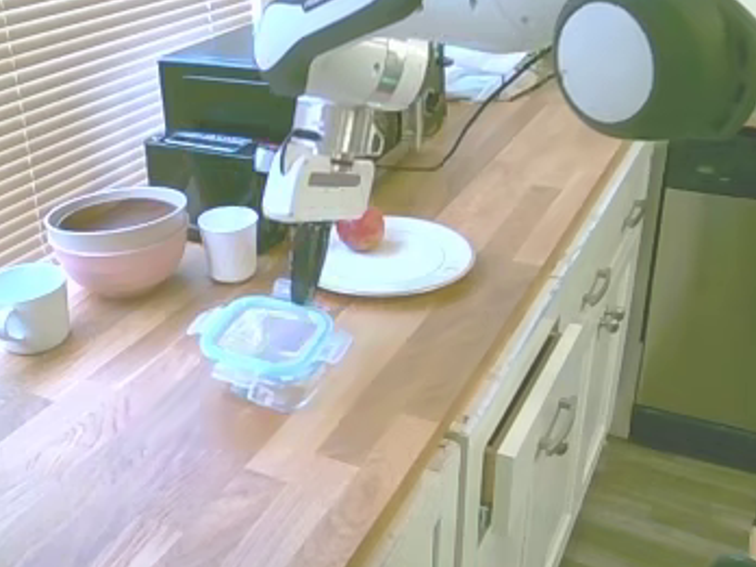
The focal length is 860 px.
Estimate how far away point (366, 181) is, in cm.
101.6
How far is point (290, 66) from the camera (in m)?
0.779
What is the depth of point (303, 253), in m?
0.963
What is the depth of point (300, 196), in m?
0.888
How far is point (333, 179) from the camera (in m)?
0.948
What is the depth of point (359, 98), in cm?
82.9
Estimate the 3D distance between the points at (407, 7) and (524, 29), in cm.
9.0
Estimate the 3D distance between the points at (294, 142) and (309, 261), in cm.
14.7
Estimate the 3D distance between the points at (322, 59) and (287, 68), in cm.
3.6
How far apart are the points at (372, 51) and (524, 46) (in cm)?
18.9
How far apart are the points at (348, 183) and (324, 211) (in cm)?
6.2
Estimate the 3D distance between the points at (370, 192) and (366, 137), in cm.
11.2
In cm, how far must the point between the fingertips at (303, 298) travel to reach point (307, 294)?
1.5
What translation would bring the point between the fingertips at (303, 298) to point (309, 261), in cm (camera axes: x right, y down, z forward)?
0.6, -4.2, -2.6
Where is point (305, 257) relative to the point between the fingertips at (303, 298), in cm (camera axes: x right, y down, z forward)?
0.1, -4.7, -2.5
